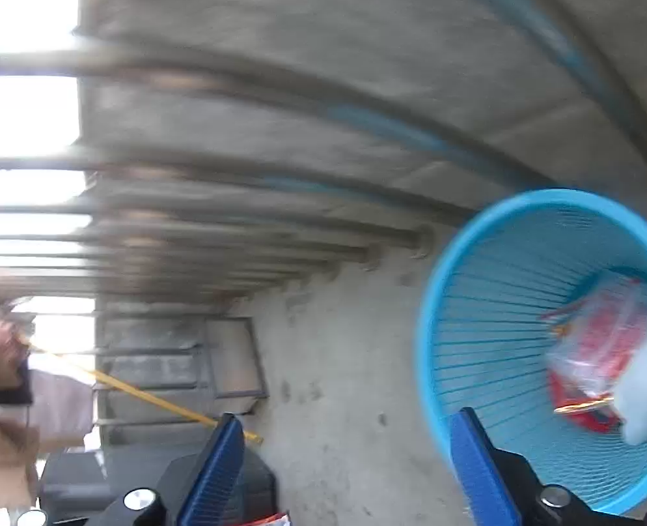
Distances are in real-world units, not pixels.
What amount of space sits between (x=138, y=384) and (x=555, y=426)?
1.628 metres

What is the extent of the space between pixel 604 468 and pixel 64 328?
5.900ft

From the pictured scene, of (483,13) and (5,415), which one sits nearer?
(483,13)

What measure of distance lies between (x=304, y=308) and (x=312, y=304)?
4.5 centimetres

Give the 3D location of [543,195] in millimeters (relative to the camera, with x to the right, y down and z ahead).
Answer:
(161, -55, 261)

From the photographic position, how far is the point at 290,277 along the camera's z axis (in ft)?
3.791

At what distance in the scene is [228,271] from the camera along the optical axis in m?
1.091

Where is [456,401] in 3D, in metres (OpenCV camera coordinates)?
(0.129, 0.132, 0.356)

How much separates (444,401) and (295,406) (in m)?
0.834

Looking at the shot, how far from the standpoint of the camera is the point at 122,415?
4.849 feet

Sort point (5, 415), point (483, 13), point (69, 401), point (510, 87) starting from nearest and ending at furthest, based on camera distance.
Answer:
point (483, 13) < point (510, 87) < point (5, 415) < point (69, 401)

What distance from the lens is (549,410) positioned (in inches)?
13.83

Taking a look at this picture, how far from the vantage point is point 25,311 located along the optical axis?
133.8 cm

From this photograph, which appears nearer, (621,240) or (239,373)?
(621,240)

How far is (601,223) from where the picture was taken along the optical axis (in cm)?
24.1

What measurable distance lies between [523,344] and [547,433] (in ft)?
0.339

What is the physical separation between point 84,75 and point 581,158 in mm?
530

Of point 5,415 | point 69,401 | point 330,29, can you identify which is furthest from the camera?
point 69,401

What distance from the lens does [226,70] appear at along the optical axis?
242mm

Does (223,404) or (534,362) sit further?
(223,404)

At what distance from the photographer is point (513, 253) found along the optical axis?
33.6cm

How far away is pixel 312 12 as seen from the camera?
0.327 meters

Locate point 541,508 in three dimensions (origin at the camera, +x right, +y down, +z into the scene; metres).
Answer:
(0.043, 0.047, 0.060)
